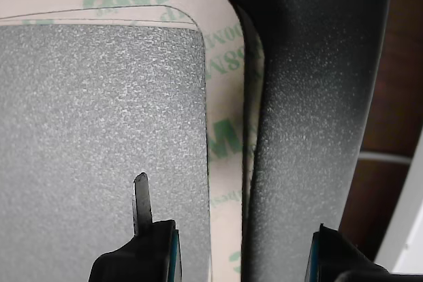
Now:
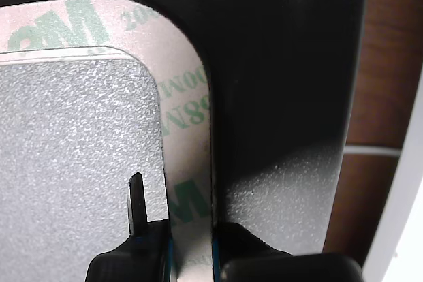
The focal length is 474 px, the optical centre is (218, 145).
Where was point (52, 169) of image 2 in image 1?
[99, 127]
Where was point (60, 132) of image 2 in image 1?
[111, 92]
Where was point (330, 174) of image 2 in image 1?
[351, 149]
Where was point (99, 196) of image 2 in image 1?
[139, 156]
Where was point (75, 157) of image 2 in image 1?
[123, 116]
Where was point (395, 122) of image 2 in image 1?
[409, 132]
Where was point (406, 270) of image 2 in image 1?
[413, 262]
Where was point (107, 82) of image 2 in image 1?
[162, 48]
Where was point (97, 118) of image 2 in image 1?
[148, 81]
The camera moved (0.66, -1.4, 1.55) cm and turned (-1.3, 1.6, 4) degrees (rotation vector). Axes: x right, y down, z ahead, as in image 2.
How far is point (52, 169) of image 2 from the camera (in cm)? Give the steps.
Same point in image 1: (99, 127)
Lens distortion: too large to triangulate
Estimated depth ≈ 14.0 cm
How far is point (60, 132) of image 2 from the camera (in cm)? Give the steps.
Same point in image 1: (111, 92)
Lens distortion: too large to triangulate
Estimated depth ≈ 13.2 cm
